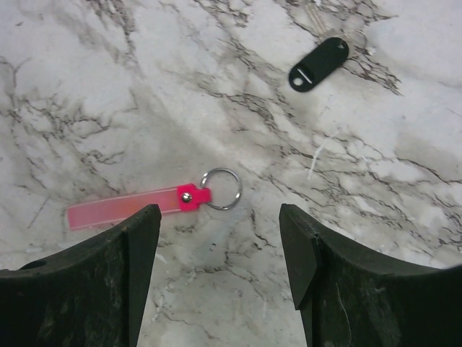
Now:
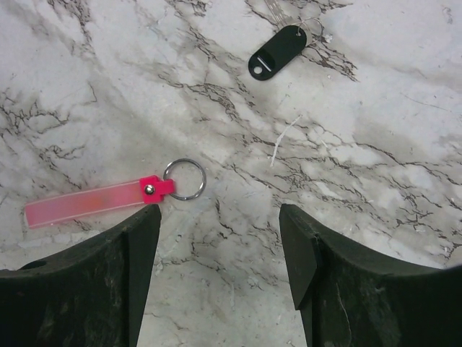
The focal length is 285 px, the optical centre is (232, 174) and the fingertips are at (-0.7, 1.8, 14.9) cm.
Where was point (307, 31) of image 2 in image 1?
[350, 43]
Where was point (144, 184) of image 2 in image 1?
[181, 192]
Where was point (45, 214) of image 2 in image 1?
[84, 217]
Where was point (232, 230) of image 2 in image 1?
[266, 241]
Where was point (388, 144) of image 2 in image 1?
[432, 161]
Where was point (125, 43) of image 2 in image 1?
[167, 53]
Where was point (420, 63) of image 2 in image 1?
out of view
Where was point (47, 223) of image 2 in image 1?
[86, 225]
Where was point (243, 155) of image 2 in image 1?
[280, 166]
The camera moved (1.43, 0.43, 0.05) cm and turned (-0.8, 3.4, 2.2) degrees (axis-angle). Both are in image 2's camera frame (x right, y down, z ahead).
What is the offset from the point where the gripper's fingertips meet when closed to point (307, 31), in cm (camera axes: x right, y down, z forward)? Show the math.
Match in image 1: (350, 43)
Lens distortion: small
With the camera's turn undone = (350, 43) rotated by (0.8, -3.4, -2.2) degrees = (326, 37)
Parallax in x = 326 - 307 = 19 px
Pixels from centre = 326 - 232 = 94 px
Depth = (focal length * move right - pixels from centre * move ahead) / parallax = (285 * 1.43 - 94 * 0.05) / 19 = (407.55 - 4.7) / 19 = 402.85 / 19 = 21.2 cm
Right of the camera ≈ 5.7 cm
Down from the camera ≈ -10.8 cm
From the fingertips = (right, down, depth) - fingertips = (5.7, -10.8, 21.2) - (-0.7, 1.8, 14.9) = (6.4, -12.6, 6.3) cm
Between the fingers? no
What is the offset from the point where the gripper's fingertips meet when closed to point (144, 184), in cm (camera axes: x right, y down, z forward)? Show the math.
Match in image 1: (181, 192)
Lens distortion: small
With the camera's turn undone = (181, 192) rotated by (0.8, -3.4, -2.2) degrees = (164, 191)
Parallax in x = 164 - 144 = 20 px
Pixels from centre = 164 - 232 = -68 px
Depth = (focal length * move right - pixels from centre * move ahead) / parallax = (285 * 1.43 - (-68) * 0.05) / 20 = (407.55 - (-3.4)) / 20 = 410.95 / 20 = 20.5 cm
Right of the camera = (x - centre x) * depth / focal length = (144 - 232) * 20.5 / 285 = -6.3 cm
Down from the camera = (y - centre y) * depth / focal length = (184 - 174) * 20.5 / 285 = 0.7 cm
From the fingertips = (right, down, depth) - fingertips = (-6.3, 0.7, 20.5) - (-0.7, 1.8, 14.9) = (-5.6, -1.1, 5.6) cm
Between the fingers? no
